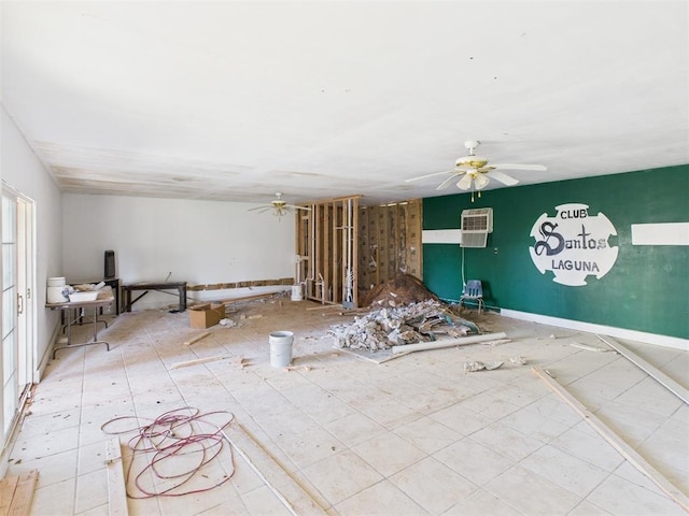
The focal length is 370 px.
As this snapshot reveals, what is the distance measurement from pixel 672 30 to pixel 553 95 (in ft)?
2.55

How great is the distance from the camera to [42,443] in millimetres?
2709

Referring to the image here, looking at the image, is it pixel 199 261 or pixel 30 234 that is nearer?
pixel 30 234

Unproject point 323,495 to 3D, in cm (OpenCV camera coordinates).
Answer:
(-12, 141, 217)

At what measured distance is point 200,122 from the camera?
3092 mm

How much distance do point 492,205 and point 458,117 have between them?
4681 mm

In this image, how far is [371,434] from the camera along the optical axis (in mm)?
2824

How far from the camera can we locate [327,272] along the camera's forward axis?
8.90 meters

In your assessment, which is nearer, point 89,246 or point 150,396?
point 150,396

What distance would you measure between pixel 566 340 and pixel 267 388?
4.42 meters

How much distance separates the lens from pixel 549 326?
627cm

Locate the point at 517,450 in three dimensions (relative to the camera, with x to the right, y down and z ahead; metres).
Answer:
(1.23, 1.38, 2.61)

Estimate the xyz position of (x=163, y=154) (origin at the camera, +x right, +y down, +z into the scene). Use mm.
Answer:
(-2073, -1187, 4176)

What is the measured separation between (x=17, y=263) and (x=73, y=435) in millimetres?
1929

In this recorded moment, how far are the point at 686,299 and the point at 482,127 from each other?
413 centimetres

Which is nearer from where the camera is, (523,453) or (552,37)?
(552,37)

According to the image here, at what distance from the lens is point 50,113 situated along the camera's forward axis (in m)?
2.86

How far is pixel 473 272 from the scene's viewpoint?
7676 millimetres

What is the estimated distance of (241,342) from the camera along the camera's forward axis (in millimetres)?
5320

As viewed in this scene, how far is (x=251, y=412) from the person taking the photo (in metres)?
3.21

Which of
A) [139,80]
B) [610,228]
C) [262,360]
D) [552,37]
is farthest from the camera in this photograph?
[610,228]

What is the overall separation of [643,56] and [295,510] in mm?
3166

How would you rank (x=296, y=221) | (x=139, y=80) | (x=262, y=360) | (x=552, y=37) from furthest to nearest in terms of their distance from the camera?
(x=296, y=221) → (x=262, y=360) → (x=139, y=80) → (x=552, y=37)
